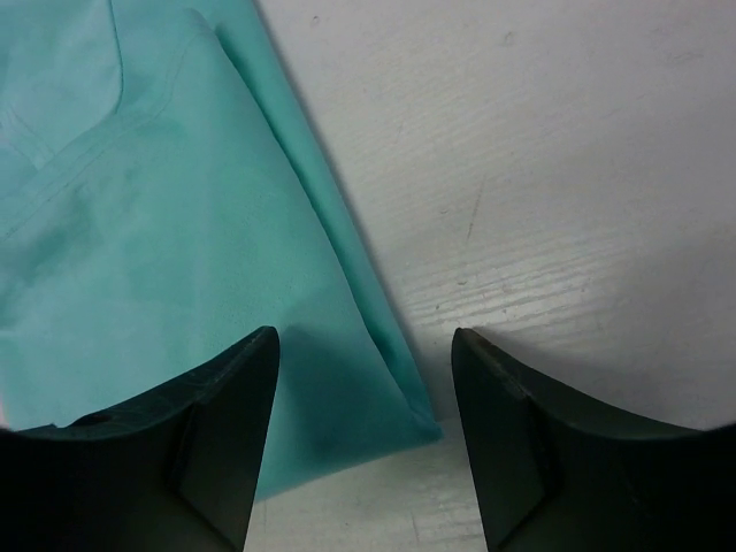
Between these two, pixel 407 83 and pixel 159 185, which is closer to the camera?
pixel 407 83

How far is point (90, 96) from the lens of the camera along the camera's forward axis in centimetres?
24.7

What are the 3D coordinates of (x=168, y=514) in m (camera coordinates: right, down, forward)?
(-0.031, 0.038, 0.071)

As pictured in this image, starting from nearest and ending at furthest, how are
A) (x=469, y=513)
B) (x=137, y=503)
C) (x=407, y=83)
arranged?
(x=137, y=503) < (x=469, y=513) < (x=407, y=83)

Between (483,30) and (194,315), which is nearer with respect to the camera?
(483,30)

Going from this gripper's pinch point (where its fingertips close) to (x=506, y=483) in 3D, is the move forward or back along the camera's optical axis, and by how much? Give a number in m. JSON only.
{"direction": "back", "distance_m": 0.061}

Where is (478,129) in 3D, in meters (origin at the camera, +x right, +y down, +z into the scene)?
(0.038, -0.049, 0.152)

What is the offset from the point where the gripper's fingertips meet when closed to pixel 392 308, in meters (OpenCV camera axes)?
(0.013, -0.006, 0.013)

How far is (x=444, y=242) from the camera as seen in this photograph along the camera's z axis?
0.509 feet

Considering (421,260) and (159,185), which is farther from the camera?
(159,185)

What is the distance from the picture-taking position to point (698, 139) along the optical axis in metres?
0.122

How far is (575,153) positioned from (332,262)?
0.087 m

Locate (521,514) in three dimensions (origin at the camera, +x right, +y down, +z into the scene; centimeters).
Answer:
(2.8, 4.3, 8.0)

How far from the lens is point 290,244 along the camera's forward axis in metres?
0.173

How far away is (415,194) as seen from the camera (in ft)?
0.530

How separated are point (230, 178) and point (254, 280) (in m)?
0.045

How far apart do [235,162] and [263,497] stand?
137mm

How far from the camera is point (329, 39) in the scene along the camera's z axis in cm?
18.5

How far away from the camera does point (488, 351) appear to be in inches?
4.55

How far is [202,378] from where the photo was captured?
98 millimetres

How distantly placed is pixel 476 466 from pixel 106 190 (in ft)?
0.703

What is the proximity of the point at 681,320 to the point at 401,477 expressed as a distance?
100 mm

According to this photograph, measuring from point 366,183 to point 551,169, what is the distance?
6.6 centimetres

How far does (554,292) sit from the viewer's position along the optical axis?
0.137 meters

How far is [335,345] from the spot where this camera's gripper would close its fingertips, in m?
0.015

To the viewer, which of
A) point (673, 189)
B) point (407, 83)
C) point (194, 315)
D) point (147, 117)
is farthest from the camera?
point (147, 117)

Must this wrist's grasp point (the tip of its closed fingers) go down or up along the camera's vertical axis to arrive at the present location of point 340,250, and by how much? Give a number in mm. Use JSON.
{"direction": "up", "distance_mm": 28}
